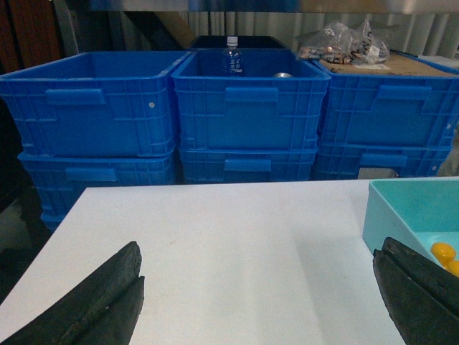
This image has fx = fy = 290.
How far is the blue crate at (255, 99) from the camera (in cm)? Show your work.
Actual span ≈ 28.9 cm
Edges: (178, 99), (321, 99)
Apparent span = 321 - 178 = 143 px
Depth = focal length * actual span / apparent span = 290 * 28.9 / 143 = 58.6 cm
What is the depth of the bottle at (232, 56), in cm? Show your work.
Actual span ≈ 5.5 cm
Edges: (222, 56), (241, 56)
Apparent span = 241 - 222 = 19 px
Depth = focal length * actual span / apparent span = 290 * 5.5 / 19 = 83.9 cm
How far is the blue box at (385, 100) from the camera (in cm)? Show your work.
Actual span ≈ 15.8 cm
Edges: (380, 145), (388, 75)
Apparent span = sqrt((388 - 380)^2 + (145 - 75)^2) = 70 px
Depth = focal length * actual span / apparent span = 290 * 15.8 / 70 = 65.5 cm
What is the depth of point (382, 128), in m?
0.66
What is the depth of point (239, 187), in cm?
60.5
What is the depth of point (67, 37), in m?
0.82
